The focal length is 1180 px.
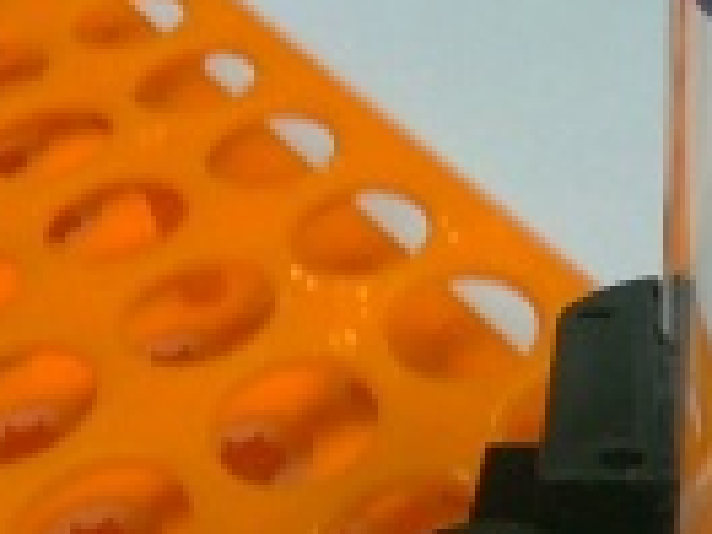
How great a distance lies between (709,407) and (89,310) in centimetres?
9.4

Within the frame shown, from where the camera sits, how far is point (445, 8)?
28.7 centimetres

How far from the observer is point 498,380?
134 millimetres

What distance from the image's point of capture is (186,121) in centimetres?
17.9

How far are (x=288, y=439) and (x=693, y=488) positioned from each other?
0.207 ft

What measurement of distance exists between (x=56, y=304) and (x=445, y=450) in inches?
2.09

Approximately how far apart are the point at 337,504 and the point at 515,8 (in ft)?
0.61

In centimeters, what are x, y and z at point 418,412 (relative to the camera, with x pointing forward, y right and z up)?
(13.2, 0.7, -1.6)

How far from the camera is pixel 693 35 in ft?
0.20

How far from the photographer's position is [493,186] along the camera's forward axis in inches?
9.26

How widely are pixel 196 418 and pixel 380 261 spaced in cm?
3.2

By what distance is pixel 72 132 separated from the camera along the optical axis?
181mm

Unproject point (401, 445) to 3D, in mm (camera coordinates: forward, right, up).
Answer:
(129, 5, -19)

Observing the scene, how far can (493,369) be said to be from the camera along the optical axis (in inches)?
5.35

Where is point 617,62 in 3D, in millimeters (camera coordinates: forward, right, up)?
(262, 59, 46)

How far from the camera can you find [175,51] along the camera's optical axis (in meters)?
0.19

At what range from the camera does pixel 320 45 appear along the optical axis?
28.1cm
